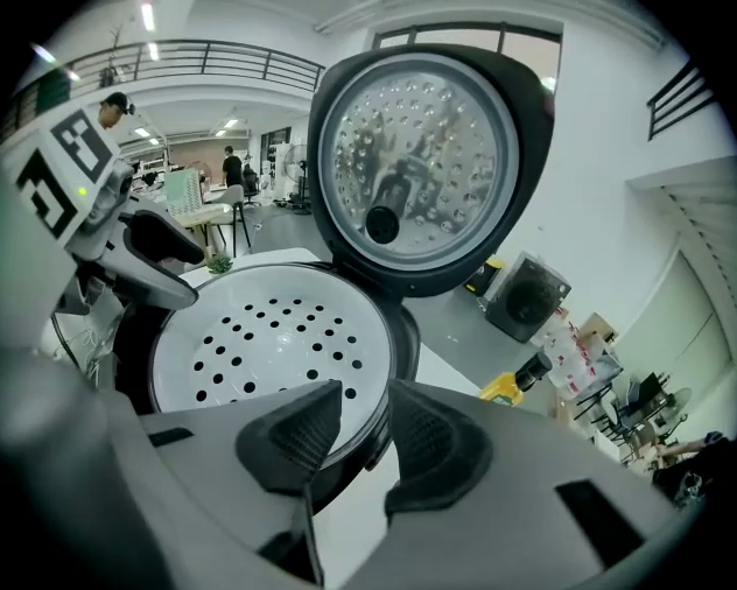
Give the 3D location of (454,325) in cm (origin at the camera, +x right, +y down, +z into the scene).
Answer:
(87.4, 31.7, 168.7)

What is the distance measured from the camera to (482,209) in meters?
0.130

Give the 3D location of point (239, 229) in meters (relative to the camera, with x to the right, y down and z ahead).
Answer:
(-1.803, -0.921, 2.056)

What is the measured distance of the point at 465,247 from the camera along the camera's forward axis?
152 mm

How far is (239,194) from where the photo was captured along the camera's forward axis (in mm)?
1571

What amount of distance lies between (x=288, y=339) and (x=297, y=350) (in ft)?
0.056

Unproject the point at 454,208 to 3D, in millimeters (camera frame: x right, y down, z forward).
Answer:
(81, -82, 147)

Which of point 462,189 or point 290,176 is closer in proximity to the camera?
point 462,189

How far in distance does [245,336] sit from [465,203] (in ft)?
0.855

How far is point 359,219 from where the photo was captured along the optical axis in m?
0.223

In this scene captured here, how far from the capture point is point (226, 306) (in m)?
0.175

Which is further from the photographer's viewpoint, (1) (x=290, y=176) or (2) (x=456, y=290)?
(1) (x=290, y=176)

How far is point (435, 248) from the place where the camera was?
178 millimetres

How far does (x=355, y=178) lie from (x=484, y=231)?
0.160m

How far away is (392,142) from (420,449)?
0.809 ft

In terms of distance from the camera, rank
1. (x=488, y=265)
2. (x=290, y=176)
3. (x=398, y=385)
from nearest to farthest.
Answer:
(x=398, y=385)
(x=488, y=265)
(x=290, y=176)

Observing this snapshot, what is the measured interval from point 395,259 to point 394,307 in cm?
6.2

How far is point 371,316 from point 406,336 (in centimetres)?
4.8

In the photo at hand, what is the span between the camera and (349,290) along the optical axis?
0.735 ft

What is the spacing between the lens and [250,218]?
9.351 feet

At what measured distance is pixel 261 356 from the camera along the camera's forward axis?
158mm

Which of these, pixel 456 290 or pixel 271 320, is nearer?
pixel 271 320

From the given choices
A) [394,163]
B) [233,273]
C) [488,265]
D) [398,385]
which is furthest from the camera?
[488,265]
